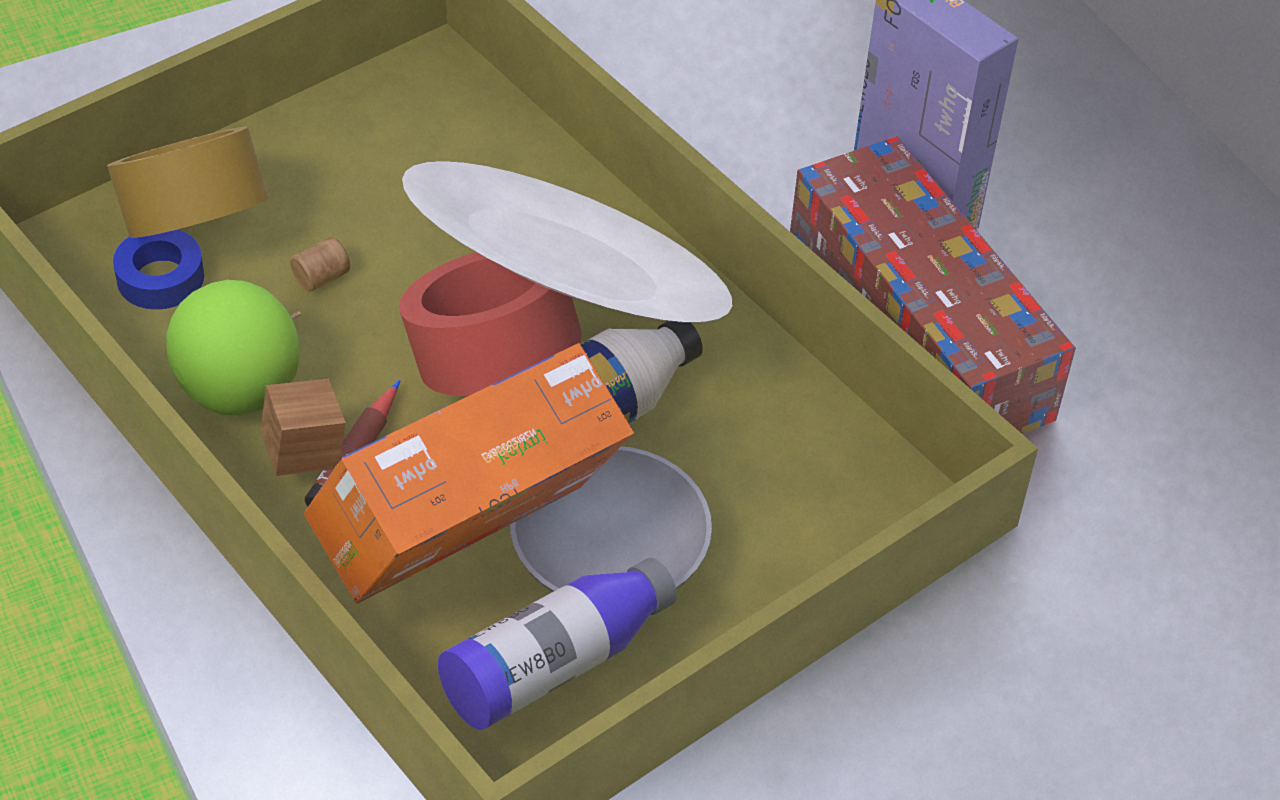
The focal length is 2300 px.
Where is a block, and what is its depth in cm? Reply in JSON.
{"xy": [302, 427], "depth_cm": 136.1}
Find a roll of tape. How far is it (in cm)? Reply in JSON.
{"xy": [159, 285], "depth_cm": 148.6}
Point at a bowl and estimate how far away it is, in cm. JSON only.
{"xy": [618, 523], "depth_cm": 139.2}
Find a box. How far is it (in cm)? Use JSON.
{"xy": [938, 91], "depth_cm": 148.1}
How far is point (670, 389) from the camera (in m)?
1.470
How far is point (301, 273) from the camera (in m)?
1.503
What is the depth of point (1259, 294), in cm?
154.9
